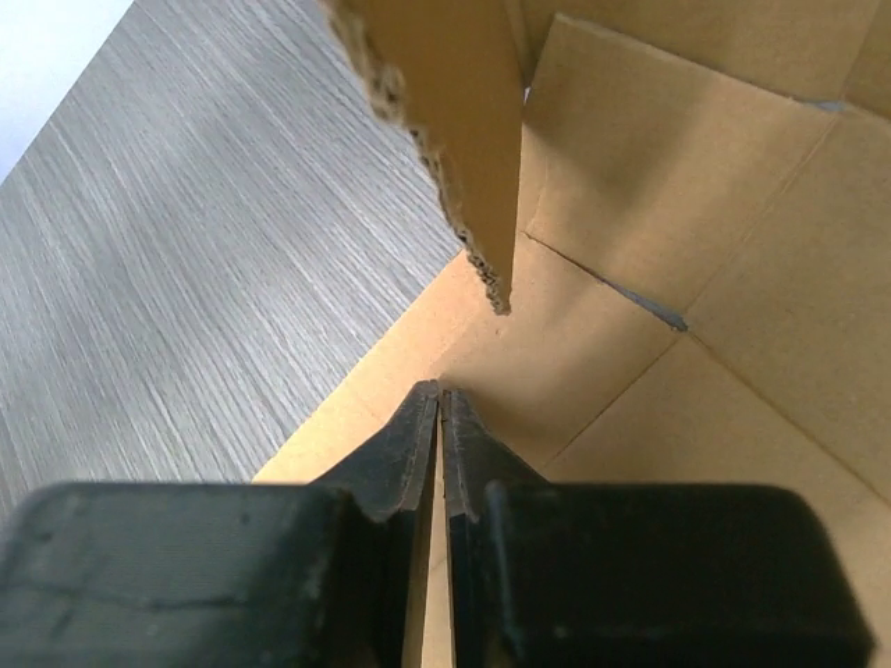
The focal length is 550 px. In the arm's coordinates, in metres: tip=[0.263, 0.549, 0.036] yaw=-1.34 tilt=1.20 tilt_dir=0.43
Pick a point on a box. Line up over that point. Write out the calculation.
Box: at (673, 212)
Spot straight below the gripper: (437, 399)
Error right in the image ≈ 0.064 m
Error up in the image ≈ 0.046 m
Image right, in the arm's axes = (cos(yaw), sin(yaw)) = (cos(-1.34), sin(-1.34)) = (0.229, -0.973)
Image up, in the arm's axes = (-sin(yaw), cos(yaw)) = (0.973, 0.229)
Move = error right × image right + error up × image up = 0.064 × (0.229, -0.973) + 0.046 × (0.973, 0.229) = (0.059, -0.052) m
New position = tip + move = (0.263, 0.549) + (0.059, -0.052) = (0.322, 0.497) m
Distance to move = √(0.059² + (-0.052)²) = 0.079 m
Lined up before moving (within 0.02 m)? 0.079 ≥ 0.02, so no
